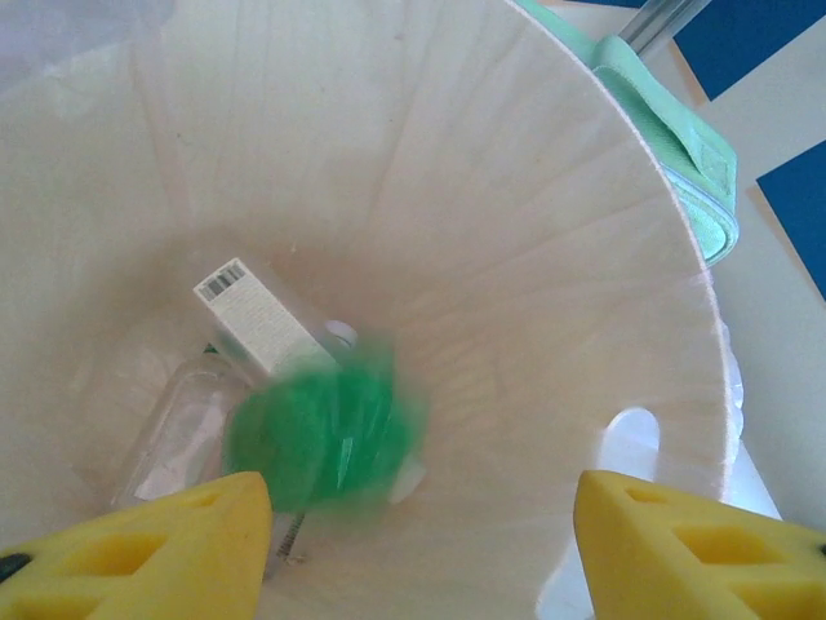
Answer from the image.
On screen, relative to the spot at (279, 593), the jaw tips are higher.
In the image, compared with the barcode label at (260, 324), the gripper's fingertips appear lower.
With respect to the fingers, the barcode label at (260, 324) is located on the left.
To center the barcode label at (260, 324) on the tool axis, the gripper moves 0.094 metres left and 0.067 metres down.
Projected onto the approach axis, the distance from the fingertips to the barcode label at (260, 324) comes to 0.197 metres.
